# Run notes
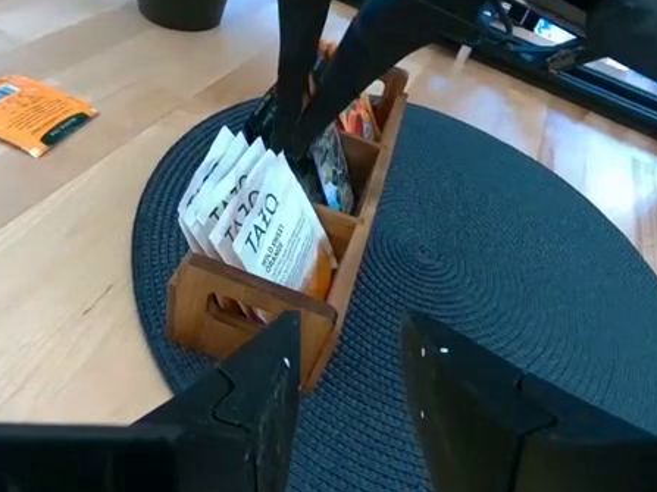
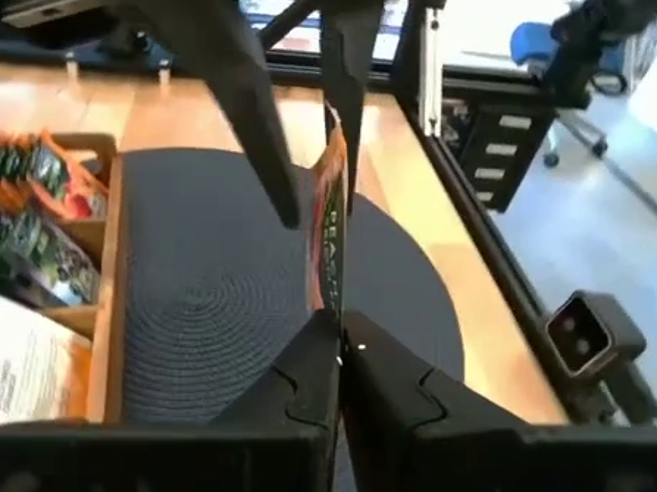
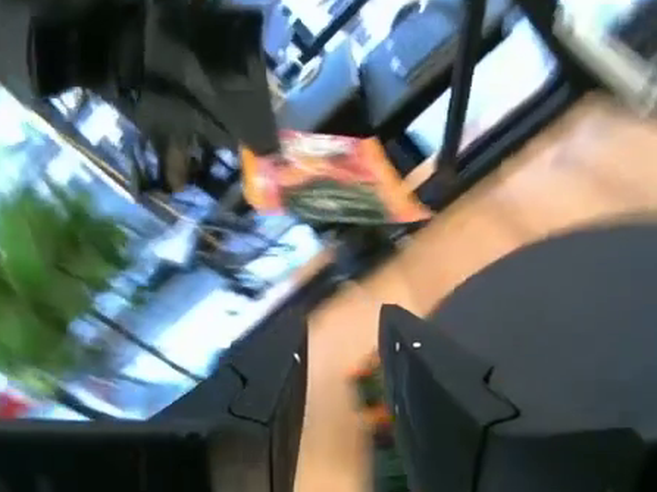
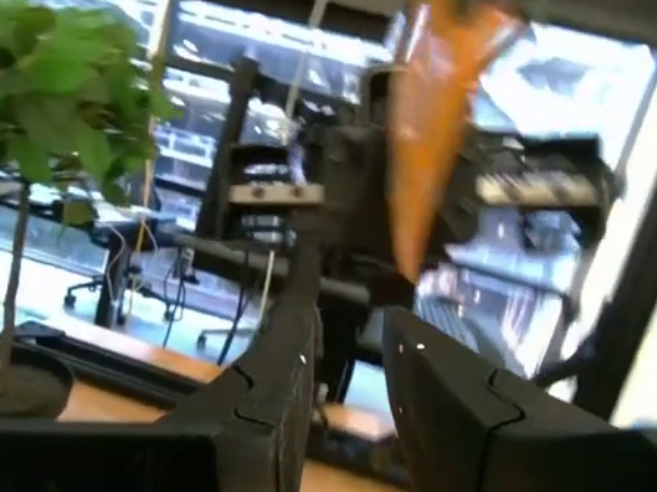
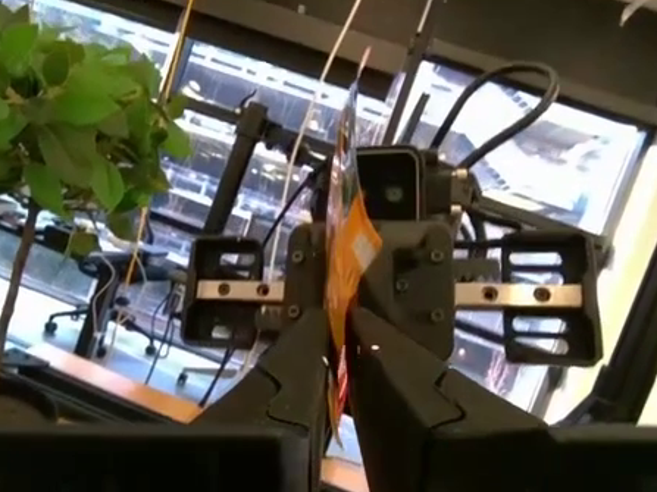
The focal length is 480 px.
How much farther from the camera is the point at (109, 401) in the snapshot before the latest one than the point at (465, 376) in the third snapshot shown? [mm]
509 mm
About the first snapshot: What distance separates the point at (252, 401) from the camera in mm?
Roughly 65 mm
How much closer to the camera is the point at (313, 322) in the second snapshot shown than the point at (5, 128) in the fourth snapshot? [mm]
196 mm
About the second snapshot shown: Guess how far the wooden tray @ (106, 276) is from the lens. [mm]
Roughly 271 mm
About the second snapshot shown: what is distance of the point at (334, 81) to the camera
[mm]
Roughly 140 mm
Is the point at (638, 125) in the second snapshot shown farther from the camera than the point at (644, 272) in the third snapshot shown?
Yes
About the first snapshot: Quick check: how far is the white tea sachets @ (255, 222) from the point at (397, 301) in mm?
Roughly 124 mm
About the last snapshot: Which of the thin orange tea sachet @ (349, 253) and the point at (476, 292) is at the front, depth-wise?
The thin orange tea sachet @ (349, 253)
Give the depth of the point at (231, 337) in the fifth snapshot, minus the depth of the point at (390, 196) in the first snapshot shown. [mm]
-124 mm
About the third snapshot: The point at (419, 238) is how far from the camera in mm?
Roughly 696 mm
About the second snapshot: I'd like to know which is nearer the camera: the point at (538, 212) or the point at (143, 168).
The point at (143, 168)
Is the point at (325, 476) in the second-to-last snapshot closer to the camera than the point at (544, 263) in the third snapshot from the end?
No
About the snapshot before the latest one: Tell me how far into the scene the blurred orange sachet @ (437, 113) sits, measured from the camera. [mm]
Roughly 166 mm
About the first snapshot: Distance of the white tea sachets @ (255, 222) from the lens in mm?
Roughly 210 mm
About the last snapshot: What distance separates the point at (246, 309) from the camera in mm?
Roughly 242 mm
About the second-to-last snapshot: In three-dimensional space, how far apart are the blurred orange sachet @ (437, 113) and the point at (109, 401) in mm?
Roughly 576 mm
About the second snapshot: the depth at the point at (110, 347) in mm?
Roughly 248 mm
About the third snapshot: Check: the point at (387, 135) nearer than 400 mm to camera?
No
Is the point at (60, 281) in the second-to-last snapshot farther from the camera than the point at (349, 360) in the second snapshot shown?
Yes
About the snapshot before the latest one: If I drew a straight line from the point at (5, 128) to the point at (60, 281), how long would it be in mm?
Roughly 3425 mm
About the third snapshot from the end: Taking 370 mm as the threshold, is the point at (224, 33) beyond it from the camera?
No
